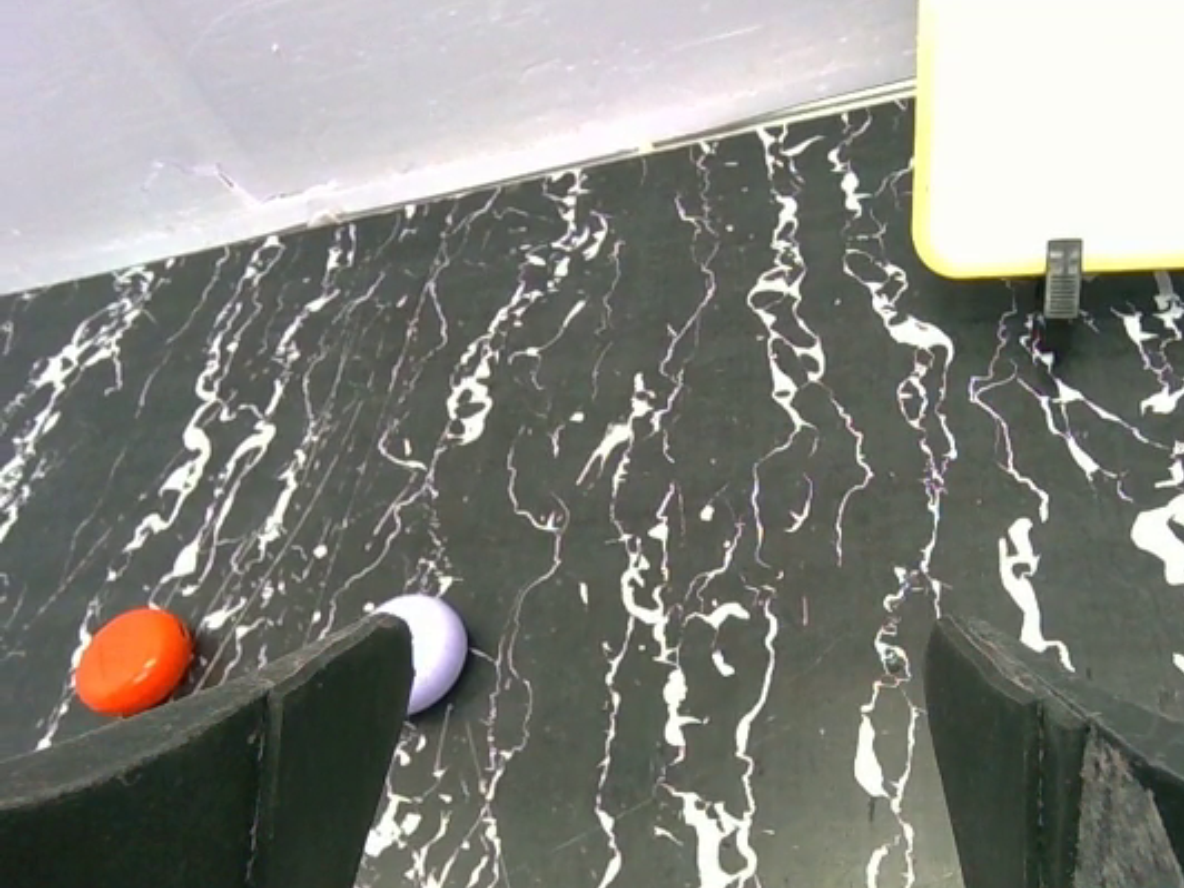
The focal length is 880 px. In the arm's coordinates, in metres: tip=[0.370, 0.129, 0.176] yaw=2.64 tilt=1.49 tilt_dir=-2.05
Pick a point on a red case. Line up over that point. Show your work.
Red case: pixel (132, 659)
Going straight down, the gripper lands at: (832, 863)
Offset right in the image ≈ -0.292 m
Offset up in the image ≈ 0.103 m
Image right, in the arm's axes = (cos(yaw), sin(yaw)) = (cos(2.64), sin(2.64)) = (-0.877, 0.481)
Image up, in the arm's axes = (-sin(yaw), cos(yaw)) = (-0.481, -0.877)
Move = offset right * image right + offset up * image up = -0.292 * (-0.877, 0.481) + 0.103 * (-0.481, -0.877) = (0.207, -0.231) m
Target = tip + move = (0.370, 0.129) + (0.207, -0.231) = (0.577, -0.102) m
Length of the move = sqrt(0.207^2 + (-0.231)^2) = 0.310 m
Lined up before the move (within 0.02 m)? 0.310 >= 0.02, so no
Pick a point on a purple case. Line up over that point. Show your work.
Purple case: pixel (428, 648)
Going straight down, the gripper lands at: (832, 863)
Offset right in the image ≈ -0.145 m
Offset up in the image ≈ 0.088 m
Image right, in the arm's axes = (cos(yaw), sin(yaw)) = (cos(2.64), sin(2.64)) = (-0.877, 0.481)
Image up, in the arm's axes = (-sin(yaw), cos(yaw)) = (-0.481, -0.877)
Move = offset right * image right + offset up * image up = -0.145 * (-0.877, 0.481) + 0.088 * (-0.481, -0.877) = (0.085, -0.147) m
Target = tip + move = (0.370, 0.129) + (0.085, -0.147) = (0.455, -0.018) m
Length of the move = sqrt(0.085^2 + (-0.147)^2) = 0.170 m
Lined up before the move (within 0.02 m)? 0.170 >= 0.02, so no
